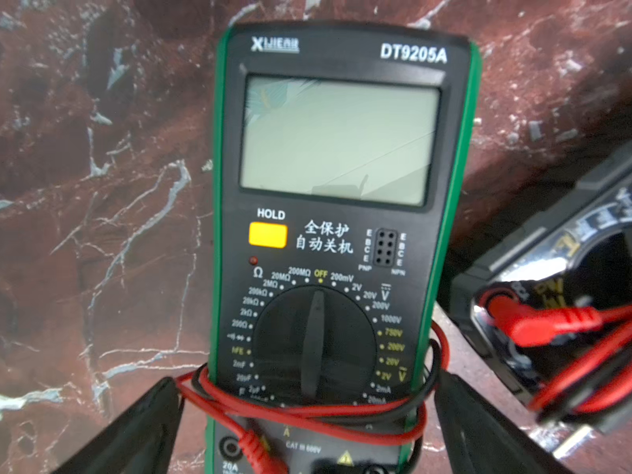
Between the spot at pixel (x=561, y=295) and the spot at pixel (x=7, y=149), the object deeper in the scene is the spot at pixel (x=7, y=149).
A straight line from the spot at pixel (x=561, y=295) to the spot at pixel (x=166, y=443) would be 13.8 centimetres long.
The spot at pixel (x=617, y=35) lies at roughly 10.0 centimetres from the camera.
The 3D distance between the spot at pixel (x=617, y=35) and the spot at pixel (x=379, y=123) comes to 9.7 centimetres.
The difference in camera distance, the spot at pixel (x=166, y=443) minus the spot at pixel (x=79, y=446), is -7.0 centimetres.
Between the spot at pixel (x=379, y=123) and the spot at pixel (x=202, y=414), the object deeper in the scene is the spot at pixel (x=202, y=414).
